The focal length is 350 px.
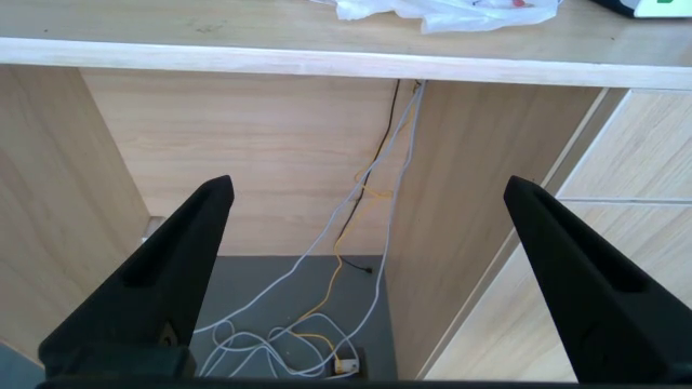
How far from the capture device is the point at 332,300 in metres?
1.113

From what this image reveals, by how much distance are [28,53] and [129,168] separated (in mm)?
737

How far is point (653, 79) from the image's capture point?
287mm

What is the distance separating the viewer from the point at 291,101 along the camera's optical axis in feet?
2.574

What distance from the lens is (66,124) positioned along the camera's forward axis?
69.9 cm

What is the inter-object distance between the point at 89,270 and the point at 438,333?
2.471 ft

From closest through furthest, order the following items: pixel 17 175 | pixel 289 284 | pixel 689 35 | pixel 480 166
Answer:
pixel 689 35, pixel 480 166, pixel 17 175, pixel 289 284

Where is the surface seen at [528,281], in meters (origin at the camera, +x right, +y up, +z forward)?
(0.260, -0.106, 0.495)

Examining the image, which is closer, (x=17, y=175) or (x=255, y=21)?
(x=255, y=21)

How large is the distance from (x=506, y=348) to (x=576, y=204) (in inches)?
13.98

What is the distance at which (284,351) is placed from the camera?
1.024m

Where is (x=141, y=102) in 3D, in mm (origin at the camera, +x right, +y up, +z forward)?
(-440, 227, 780)

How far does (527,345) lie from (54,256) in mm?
893

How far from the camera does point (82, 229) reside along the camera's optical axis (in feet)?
2.440

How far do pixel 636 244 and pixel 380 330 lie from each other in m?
0.716

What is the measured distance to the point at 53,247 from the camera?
661 millimetres

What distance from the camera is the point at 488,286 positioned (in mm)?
505

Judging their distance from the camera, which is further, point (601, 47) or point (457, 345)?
point (457, 345)

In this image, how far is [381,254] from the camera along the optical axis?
1.216 metres

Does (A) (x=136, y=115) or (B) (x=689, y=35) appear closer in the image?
(B) (x=689, y=35)

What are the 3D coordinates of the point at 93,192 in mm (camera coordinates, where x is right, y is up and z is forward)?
(-545, 28, 783)

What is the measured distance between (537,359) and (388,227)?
1.718ft

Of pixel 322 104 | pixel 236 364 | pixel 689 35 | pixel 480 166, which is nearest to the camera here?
pixel 689 35
